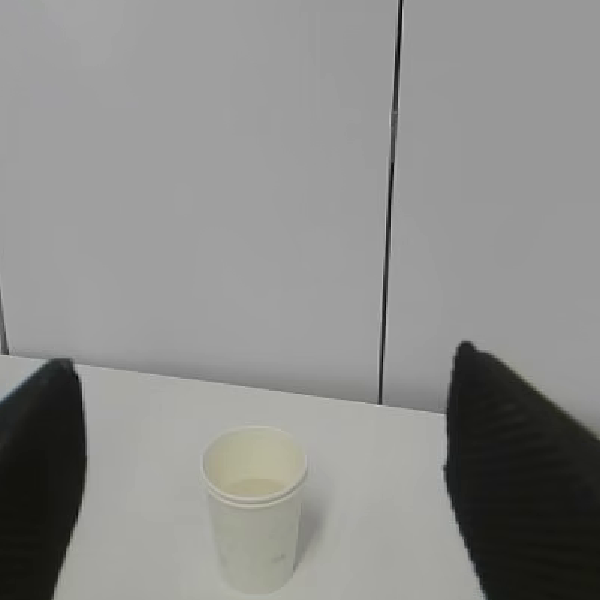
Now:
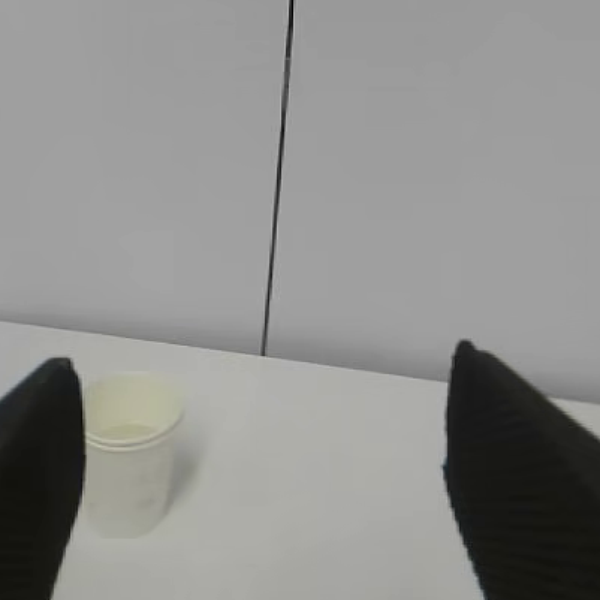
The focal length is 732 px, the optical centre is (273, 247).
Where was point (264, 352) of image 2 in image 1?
[381, 401]
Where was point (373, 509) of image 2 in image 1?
hidden
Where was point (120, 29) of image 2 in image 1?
[235, 90]
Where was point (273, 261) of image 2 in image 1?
[388, 308]
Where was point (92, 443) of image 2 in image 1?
[223, 500]
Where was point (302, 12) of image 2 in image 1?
[413, 64]
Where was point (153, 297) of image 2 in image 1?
[270, 345]
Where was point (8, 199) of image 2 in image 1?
[132, 255]
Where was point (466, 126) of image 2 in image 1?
[588, 168]
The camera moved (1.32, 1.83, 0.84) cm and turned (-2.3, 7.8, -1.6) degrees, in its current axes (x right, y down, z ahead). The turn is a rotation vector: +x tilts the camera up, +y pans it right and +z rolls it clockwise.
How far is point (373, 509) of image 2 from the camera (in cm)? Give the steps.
Same point in image 1: hidden, so can't triangulate
Depth by eye ~ 52.7 cm
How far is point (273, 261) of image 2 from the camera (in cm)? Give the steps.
Same point in image 1: (388, 308)
Lens distortion: small
With the camera's turn undone = (388, 308) rotated by (2.3, -7.8, 1.6) degrees = (286, 280)
Shift in y = 280 - 261 = 19 px
Pixels from centre = 280 - 247 = 33 px
Depth = (focal length * move down - pixels from centre * move ahead) / shift = (732 * 1.83 - 33 * 0.84) / 19 = (1339.56 - 27.72) / 19 = 1311.84 / 19 = 69.0 cm
